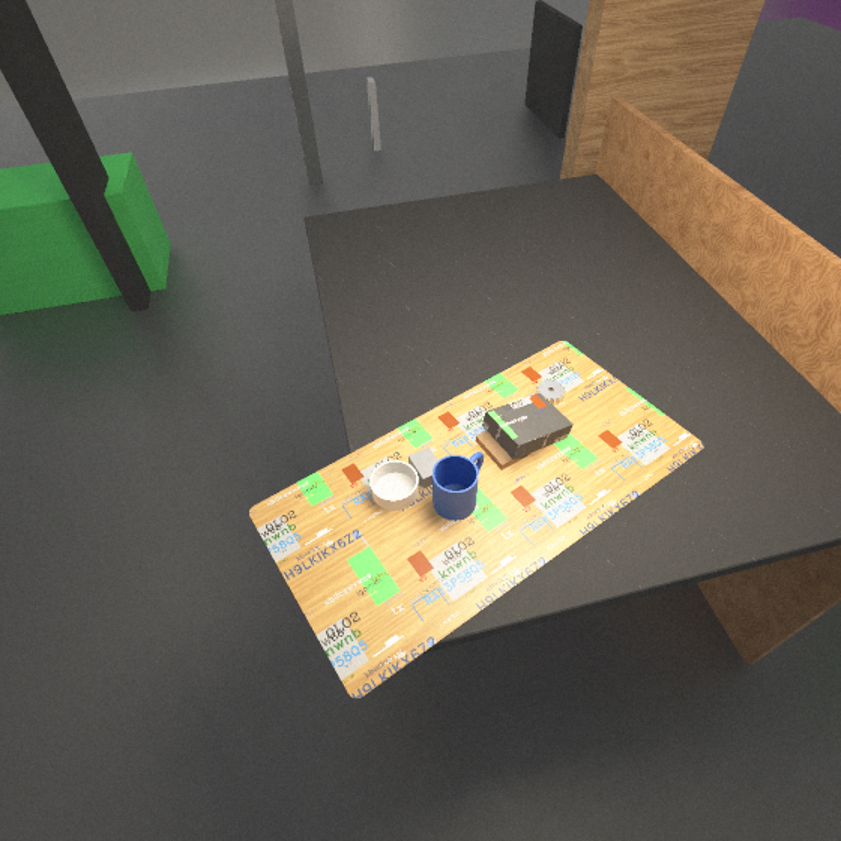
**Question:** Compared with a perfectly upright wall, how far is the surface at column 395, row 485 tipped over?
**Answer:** 90 deg

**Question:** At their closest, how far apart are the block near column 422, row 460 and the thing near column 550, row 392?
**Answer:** 0.23m

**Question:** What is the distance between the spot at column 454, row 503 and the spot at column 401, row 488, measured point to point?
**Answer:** 0.11m

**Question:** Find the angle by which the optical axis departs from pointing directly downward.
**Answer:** 41 deg

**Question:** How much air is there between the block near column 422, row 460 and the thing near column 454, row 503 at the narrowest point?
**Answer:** 0.01m

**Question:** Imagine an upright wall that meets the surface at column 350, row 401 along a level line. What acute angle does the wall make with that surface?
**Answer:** 90 deg

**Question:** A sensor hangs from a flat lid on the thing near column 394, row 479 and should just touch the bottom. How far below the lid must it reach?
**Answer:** 0.03m

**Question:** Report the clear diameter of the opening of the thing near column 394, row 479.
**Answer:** 0.07m

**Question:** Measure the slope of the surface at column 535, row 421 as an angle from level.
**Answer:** 11 deg

